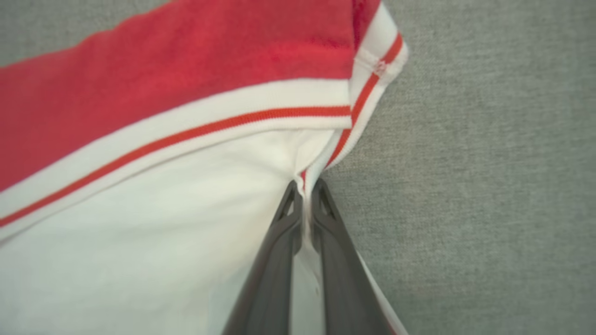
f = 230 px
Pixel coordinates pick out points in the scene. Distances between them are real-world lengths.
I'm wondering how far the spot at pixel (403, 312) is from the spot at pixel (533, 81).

10.9 cm

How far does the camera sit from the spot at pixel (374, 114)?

9.2 cm

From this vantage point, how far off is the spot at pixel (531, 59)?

8.7 cm

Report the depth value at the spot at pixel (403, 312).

9.8 cm

